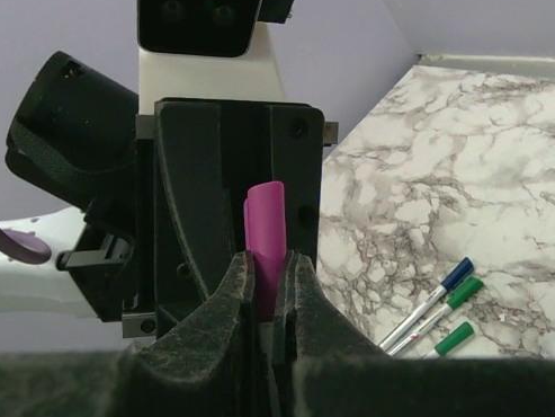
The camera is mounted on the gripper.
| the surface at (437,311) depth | 0.501 metres. |
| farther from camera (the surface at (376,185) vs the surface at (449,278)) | The surface at (376,185). |
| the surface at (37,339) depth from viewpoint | 0.808 metres. |
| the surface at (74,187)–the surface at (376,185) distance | 0.525 metres. |
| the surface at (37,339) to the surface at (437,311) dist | 0.644 metres. |
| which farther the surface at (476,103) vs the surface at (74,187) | The surface at (476,103). |
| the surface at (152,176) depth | 0.187 metres. |
